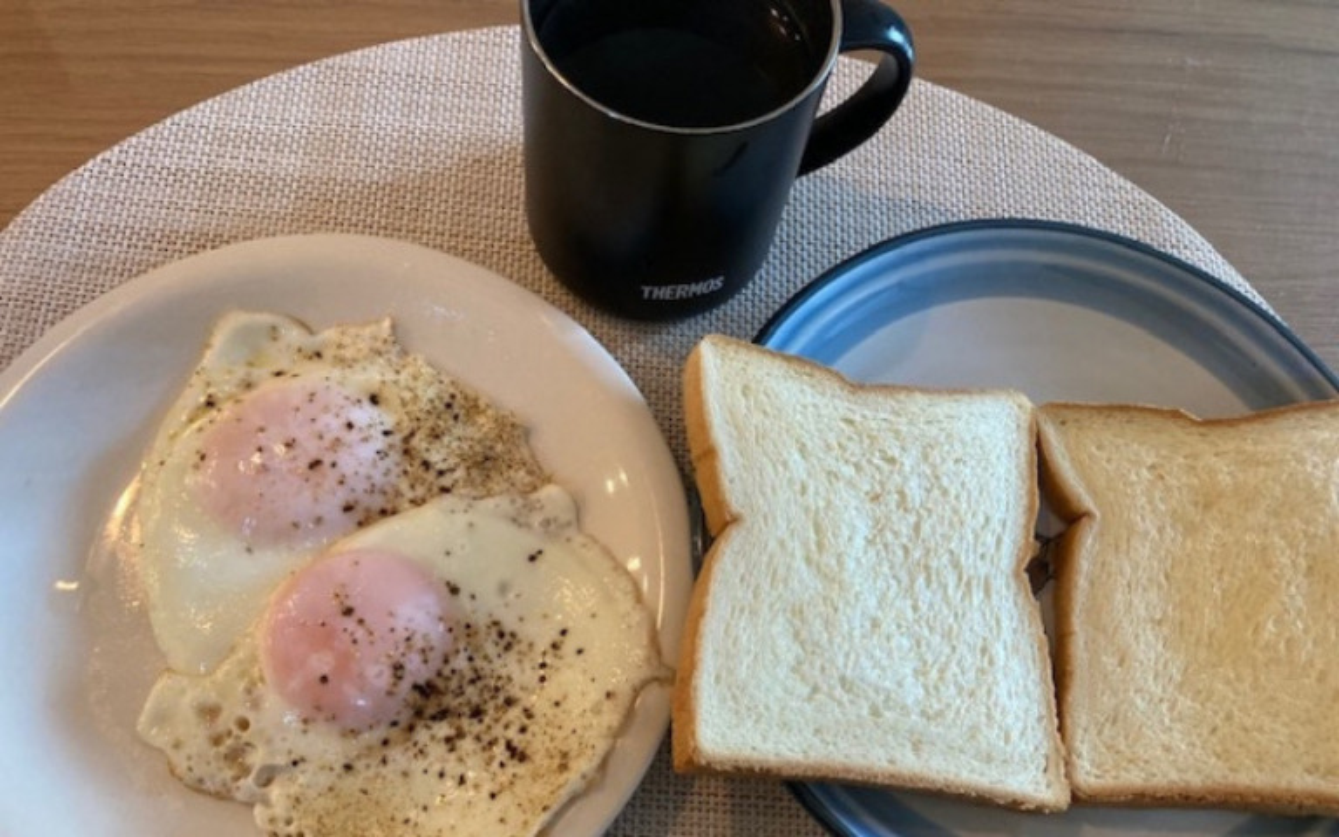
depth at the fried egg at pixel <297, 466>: 47.6 cm
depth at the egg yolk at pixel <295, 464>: 47.7 cm
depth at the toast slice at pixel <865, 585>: 47.0 cm
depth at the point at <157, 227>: 53.1 cm
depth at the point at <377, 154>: 55.6 cm
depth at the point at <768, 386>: 49.0 cm
